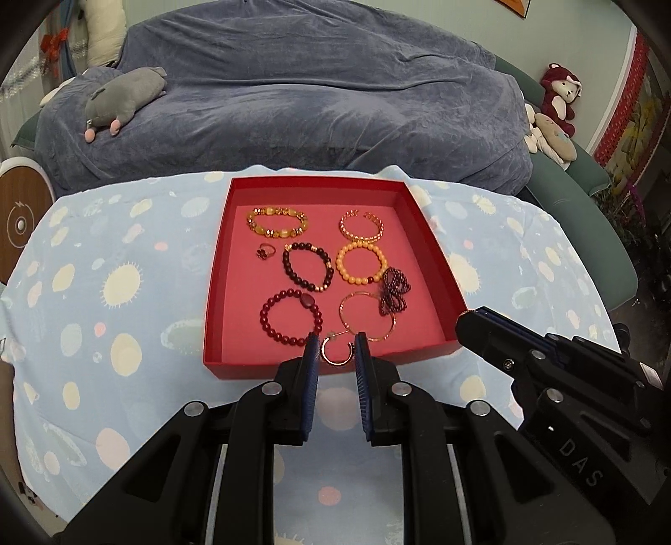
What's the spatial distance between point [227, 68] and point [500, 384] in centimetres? 136.8
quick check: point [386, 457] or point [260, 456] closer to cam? point [260, 456]
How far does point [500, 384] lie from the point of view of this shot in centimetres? 23.7
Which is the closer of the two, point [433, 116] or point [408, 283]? point [408, 283]
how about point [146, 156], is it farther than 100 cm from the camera no
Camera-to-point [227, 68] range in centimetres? 80.7
